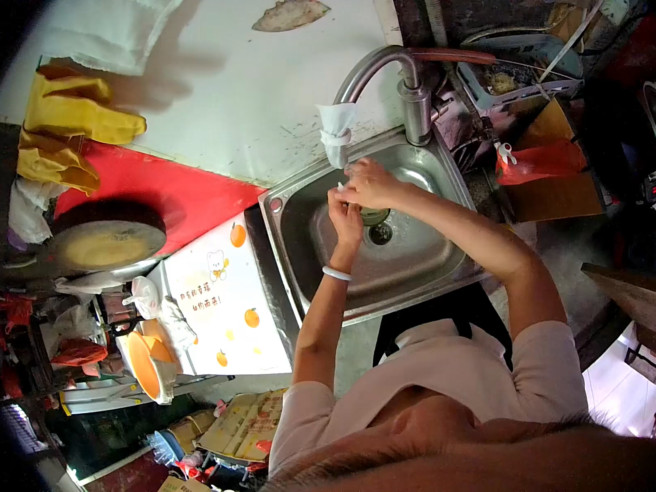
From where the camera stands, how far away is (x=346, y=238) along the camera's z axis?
0.456 m

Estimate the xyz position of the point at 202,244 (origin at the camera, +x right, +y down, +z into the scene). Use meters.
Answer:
(-0.424, -0.004, 0.773)

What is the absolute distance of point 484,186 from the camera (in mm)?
1097

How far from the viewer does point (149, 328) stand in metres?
0.953

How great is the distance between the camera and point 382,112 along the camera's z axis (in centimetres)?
44.3

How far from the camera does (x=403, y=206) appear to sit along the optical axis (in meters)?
0.348

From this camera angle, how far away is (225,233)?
731mm

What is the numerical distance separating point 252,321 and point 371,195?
21.05 inches

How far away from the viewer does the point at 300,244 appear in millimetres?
772

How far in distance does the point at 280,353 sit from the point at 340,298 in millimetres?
353

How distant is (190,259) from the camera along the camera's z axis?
80.4 centimetres

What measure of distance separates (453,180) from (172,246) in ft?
2.942

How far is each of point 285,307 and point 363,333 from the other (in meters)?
0.794

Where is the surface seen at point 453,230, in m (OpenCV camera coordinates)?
(0.168, -0.022, 0.308)

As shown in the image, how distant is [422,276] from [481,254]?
39.8 centimetres

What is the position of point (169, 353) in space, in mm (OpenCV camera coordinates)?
(-686, 454, 849)

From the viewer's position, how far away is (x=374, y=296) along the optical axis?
2.433 feet

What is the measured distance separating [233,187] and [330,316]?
0.388 m
